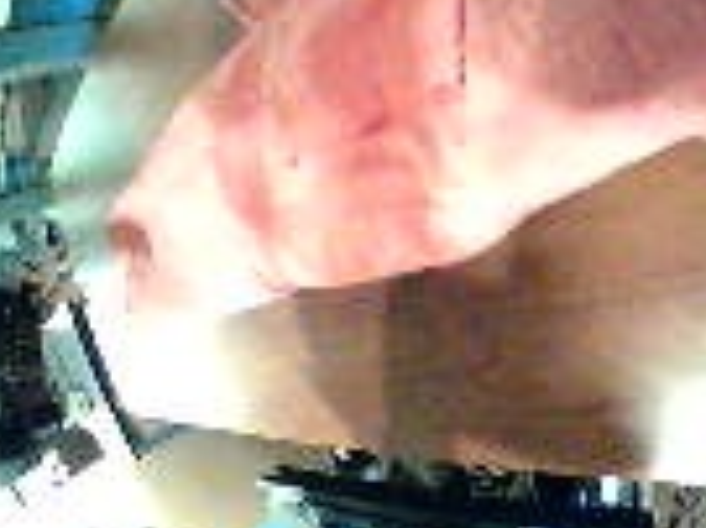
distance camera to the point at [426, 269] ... 9.9 in
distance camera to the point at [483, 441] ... 9.6 in
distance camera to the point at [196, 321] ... 18.7 in
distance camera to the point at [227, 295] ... 15.3 in
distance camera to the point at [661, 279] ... 6.2 in
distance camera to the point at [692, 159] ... 5.5 in
